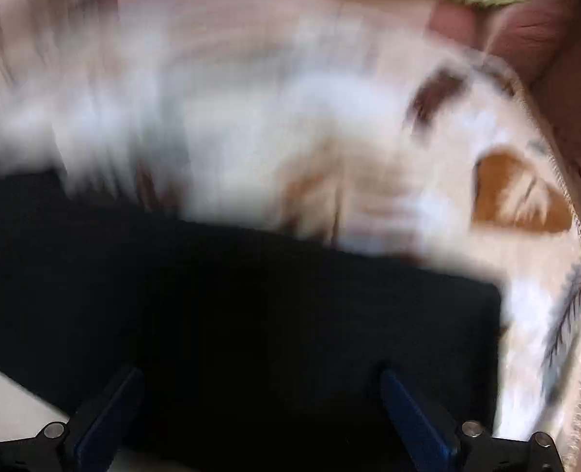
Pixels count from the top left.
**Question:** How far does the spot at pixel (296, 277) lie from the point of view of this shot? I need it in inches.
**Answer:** 5.1 in

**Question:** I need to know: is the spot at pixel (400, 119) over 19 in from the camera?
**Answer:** no

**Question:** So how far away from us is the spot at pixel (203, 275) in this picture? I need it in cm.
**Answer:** 12.6 cm

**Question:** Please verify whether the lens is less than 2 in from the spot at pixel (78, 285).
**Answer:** no

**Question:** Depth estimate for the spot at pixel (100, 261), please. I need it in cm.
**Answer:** 12.7 cm

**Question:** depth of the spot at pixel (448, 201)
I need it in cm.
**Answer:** 18.5 cm

